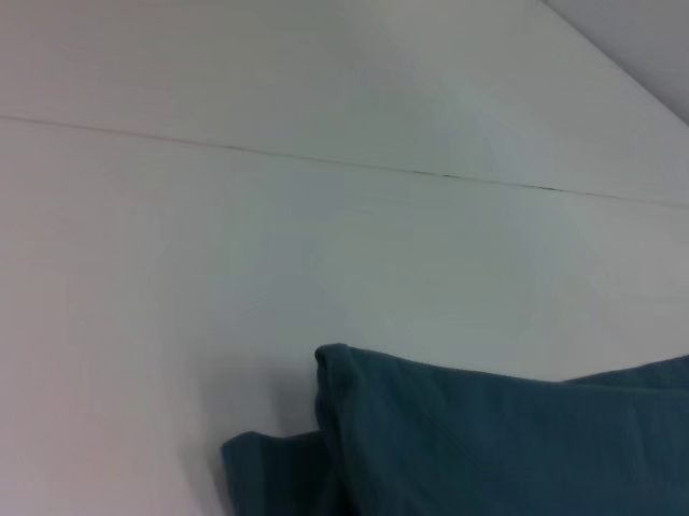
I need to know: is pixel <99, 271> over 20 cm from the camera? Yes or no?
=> yes
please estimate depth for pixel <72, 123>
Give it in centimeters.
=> 35.5 cm
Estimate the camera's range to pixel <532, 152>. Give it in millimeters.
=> 608 mm
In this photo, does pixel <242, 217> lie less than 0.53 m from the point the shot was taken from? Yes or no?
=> yes
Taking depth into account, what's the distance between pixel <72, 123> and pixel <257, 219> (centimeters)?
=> 11.1 cm
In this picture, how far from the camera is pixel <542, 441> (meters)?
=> 0.306 m
